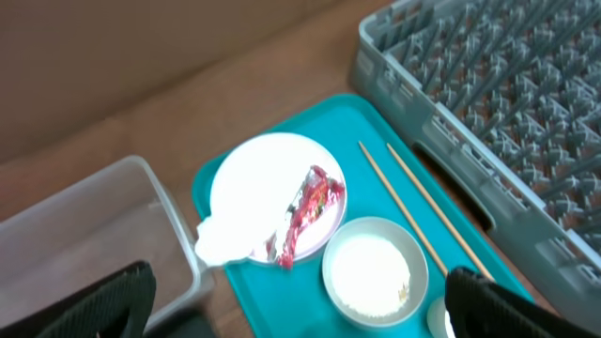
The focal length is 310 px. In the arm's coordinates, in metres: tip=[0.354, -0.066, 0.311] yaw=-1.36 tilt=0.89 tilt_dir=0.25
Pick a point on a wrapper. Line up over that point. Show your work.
Wrapper: at (322, 189)
Going straight down, the gripper lands at: (312, 302)
Offset right in the image ≈ 0.014 m
Offset up in the image ≈ 0.138 m
Image right, in the arm's axes = (cos(yaw), sin(yaw)) = (cos(-1.36), sin(-1.36)) = (0.209, -0.978)
Image up, in the arm's axes = (-sin(yaw), cos(yaw)) = (0.978, 0.209)
Move = offset right × image right + offset up × image up = 0.014 × (0.209, -0.978) + 0.138 × (0.978, 0.209) = (0.138, 0.015) m
New position = tip + move = (0.354, -0.066) + (0.138, 0.015) = (0.492, -0.051) m
Length of the move = √(0.138² + 0.015²) = 0.139 m
Lined up already (within 0.02 m)? 0.139 ≥ 0.02, so no
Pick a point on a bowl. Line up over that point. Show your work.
Bowl: at (374, 226)
Going straight down, the gripper lands at: (312, 302)
Offset right in the image ≈ 0.078 m
Offset up in the image ≈ 0.088 m
Image right, in the arm's axes = (cos(yaw), sin(yaw)) = (cos(-1.36), sin(-1.36)) = (0.209, -0.978)
Image up, in the arm's axes = (-sin(yaw), cos(yaw)) = (0.978, 0.209)
Move = offset right × image right + offset up × image up = 0.078 × (0.209, -0.978) + 0.088 × (0.978, 0.209) = (0.102, -0.058) m
New position = tip + move = (0.354, -0.066) + (0.102, -0.058) = (0.456, -0.124) m
Length of the move = √(0.102² + (-0.058)²) = 0.117 m
Lined up already (within 0.02 m)? 0.117 ≥ 0.02, so no
